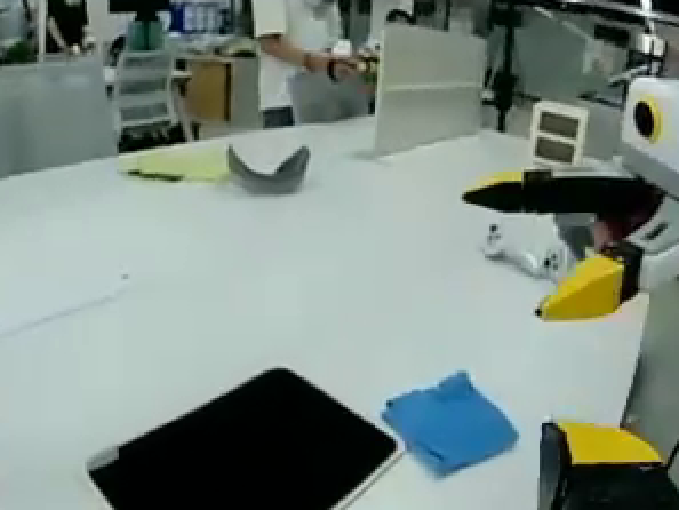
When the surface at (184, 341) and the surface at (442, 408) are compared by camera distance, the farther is the surface at (184, 341).
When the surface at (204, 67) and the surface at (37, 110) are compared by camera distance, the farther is the surface at (204, 67).
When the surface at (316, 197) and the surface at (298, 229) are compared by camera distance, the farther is the surface at (316, 197).
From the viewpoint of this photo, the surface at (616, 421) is 0.46 meters away.
